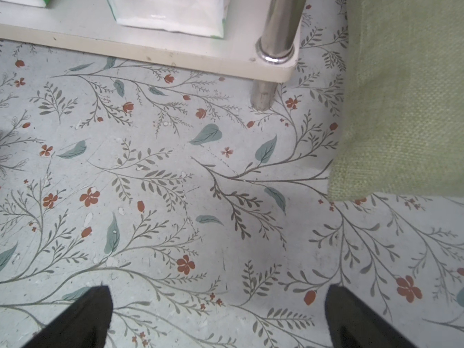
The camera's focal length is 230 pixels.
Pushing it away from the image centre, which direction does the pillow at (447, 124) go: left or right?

right

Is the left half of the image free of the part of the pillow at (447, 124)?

yes

